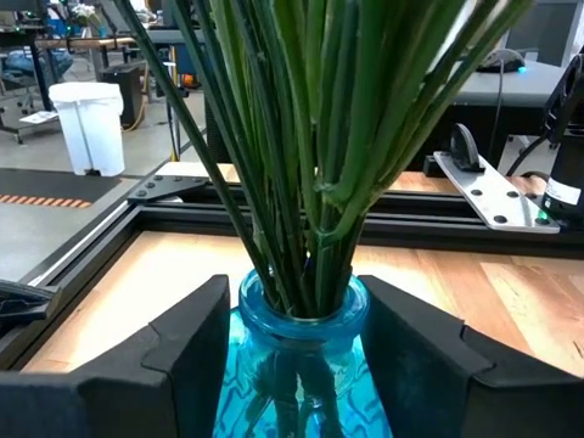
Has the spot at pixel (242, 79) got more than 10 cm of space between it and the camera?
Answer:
No
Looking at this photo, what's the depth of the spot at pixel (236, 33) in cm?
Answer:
Around 7.7 cm
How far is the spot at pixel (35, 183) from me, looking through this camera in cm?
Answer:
Around 251.7 cm
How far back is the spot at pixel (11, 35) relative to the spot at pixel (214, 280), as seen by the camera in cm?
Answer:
Around 308.4 cm
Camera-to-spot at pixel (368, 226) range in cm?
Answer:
Around 32.1 cm
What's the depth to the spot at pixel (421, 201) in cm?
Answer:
Around 35.8 cm
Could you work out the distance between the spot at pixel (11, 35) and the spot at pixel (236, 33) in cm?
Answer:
Around 422.2 cm
